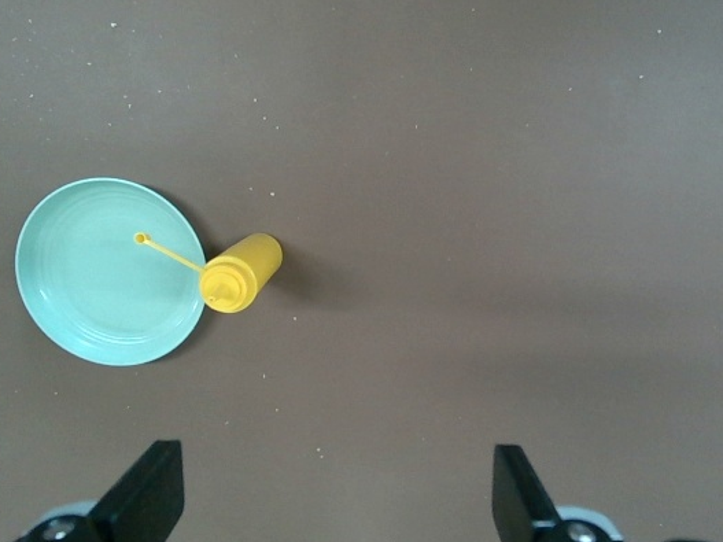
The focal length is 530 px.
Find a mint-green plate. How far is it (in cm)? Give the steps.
Location: (104, 295)
Edges: (109, 179), (109, 364)
Span in pixels = 364 − 179 = 185 px
Actual span ≈ 19.7 cm
Depth = focal length × actual span / span in pixels = 530 × 19.7 / 185 = 56.4 cm
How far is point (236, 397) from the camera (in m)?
0.60
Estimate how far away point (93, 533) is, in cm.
10.9
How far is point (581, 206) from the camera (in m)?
0.56
